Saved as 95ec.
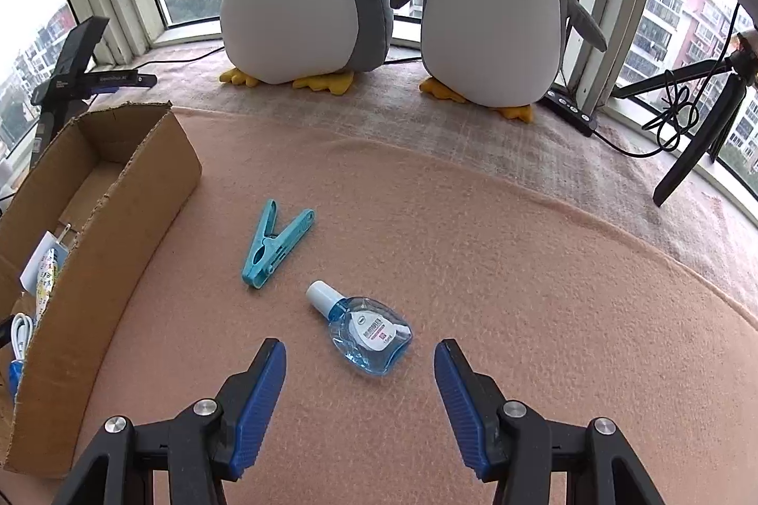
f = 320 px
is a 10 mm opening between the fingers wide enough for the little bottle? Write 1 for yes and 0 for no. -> 0
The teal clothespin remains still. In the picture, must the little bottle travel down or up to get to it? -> Up.
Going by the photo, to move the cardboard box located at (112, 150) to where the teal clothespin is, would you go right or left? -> Right.
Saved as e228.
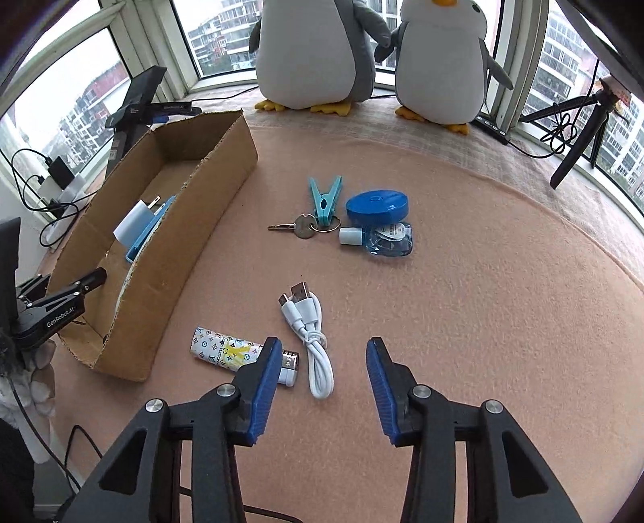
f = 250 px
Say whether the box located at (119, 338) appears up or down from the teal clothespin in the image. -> Down.
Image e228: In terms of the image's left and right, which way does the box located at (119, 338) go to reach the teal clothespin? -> Right.
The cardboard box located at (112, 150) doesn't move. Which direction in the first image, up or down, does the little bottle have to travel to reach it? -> Up.
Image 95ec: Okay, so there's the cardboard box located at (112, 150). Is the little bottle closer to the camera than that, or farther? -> Closer.
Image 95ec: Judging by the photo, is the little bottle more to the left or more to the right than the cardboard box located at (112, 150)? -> Right.
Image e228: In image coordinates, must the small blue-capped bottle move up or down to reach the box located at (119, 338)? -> Down.
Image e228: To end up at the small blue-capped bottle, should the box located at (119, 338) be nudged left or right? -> Right.
